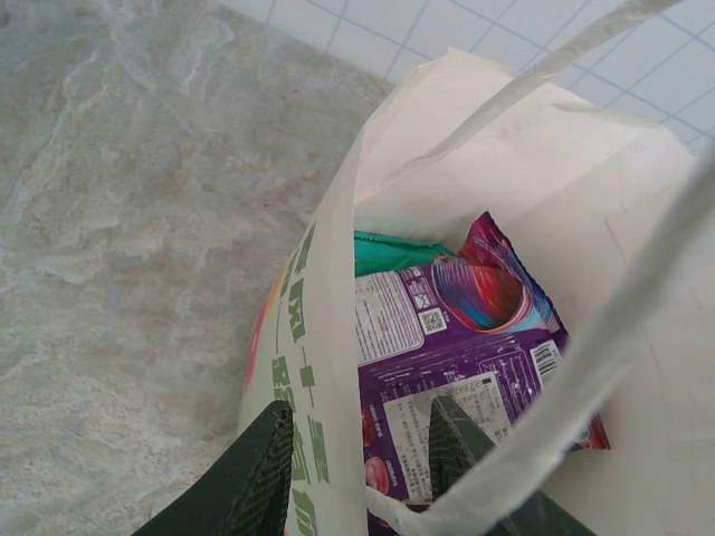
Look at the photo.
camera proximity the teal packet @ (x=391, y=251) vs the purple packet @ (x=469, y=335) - the purple packet
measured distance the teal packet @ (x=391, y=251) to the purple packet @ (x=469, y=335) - 7.8cm
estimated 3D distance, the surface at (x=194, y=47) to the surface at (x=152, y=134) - 12.0cm
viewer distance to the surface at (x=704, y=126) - 55.8cm
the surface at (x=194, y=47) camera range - 43.6cm
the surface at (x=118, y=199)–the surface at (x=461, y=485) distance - 35.9cm
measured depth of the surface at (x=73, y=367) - 29.3cm
